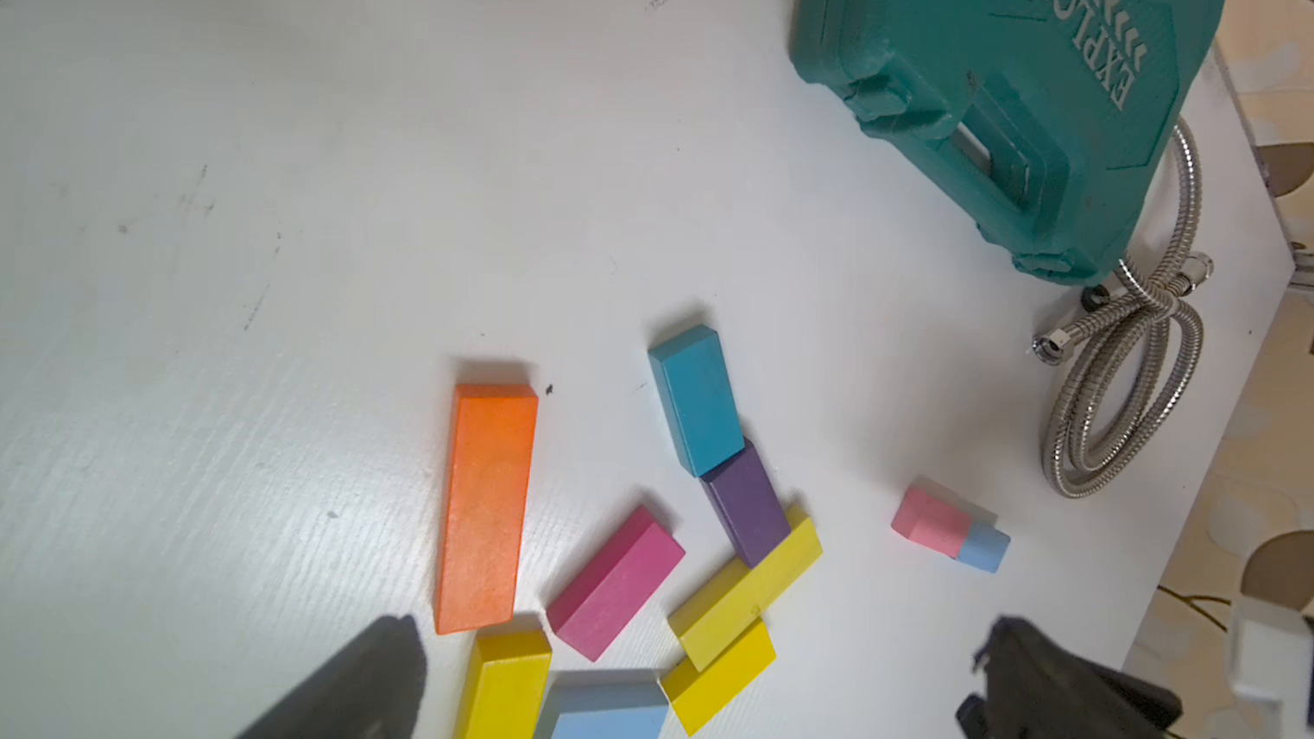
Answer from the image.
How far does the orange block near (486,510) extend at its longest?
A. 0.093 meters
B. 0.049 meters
A
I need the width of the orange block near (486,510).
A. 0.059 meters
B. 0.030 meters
B
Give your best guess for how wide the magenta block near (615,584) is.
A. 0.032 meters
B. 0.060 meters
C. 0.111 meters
A
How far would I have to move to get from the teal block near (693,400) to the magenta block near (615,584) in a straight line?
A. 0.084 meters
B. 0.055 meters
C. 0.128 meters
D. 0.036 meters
A
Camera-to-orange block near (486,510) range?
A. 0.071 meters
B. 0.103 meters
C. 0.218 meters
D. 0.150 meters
C
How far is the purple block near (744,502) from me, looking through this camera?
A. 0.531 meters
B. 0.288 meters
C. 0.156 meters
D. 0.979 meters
B
